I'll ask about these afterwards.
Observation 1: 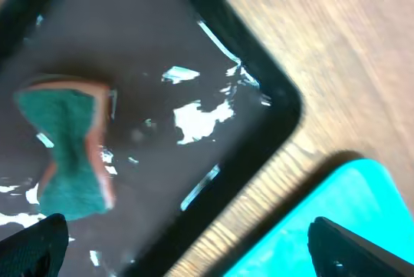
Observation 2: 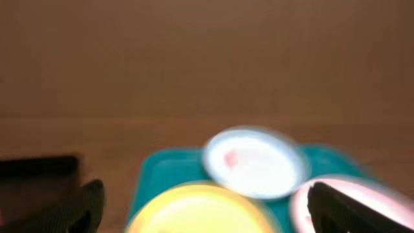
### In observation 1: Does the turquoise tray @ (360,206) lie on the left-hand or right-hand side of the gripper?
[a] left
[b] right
b

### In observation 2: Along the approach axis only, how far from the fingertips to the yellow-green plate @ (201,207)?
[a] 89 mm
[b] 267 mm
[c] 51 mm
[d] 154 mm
d

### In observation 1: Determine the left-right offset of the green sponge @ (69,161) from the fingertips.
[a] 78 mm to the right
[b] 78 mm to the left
b

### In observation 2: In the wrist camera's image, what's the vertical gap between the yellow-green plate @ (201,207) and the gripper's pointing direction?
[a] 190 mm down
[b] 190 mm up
a

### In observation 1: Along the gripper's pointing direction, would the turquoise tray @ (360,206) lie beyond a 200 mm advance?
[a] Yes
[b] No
b

